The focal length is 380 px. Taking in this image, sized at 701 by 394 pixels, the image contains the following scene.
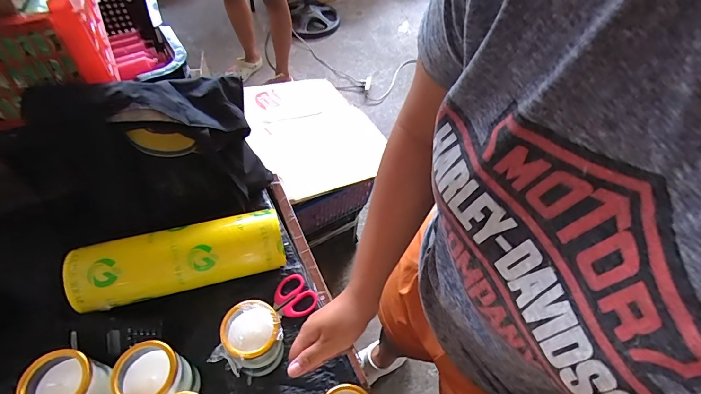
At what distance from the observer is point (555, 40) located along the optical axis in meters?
0.20

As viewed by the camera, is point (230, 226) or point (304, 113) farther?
point (304, 113)

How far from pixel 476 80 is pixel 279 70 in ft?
6.72

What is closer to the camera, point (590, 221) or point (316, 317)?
point (590, 221)

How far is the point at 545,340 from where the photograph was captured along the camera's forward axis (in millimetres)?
231

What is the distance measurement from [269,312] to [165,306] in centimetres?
17.8

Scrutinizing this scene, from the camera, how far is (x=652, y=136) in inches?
6.87

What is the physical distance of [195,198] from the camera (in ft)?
1.91

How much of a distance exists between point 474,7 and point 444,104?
6.6 centimetres

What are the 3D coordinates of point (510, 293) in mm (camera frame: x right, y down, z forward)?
(109, 66, 257)

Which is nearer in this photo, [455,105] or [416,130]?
[455,105]

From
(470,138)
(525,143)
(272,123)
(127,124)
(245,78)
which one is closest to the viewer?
(525,143)

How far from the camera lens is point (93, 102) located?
1.506ft

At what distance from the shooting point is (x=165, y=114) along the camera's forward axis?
504 millimetres

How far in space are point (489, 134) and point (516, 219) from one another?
0.06m

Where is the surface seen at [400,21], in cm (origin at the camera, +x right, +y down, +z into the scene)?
(32.8, -115.5, 246.5)

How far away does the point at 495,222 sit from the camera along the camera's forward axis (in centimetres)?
25.4

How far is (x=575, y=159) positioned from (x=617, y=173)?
0.068 ft

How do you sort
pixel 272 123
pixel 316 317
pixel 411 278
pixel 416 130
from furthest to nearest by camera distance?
1. pixel 272 123
2. pixel 411 278
3. pixel 316 317
4. pixel 416 130

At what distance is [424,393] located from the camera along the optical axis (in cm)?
120.6

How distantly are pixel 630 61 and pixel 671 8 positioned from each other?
2.4 centimetres

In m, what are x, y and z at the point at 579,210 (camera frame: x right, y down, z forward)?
(0.128, 0.008, 0.210)

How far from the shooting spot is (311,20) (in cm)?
239.1
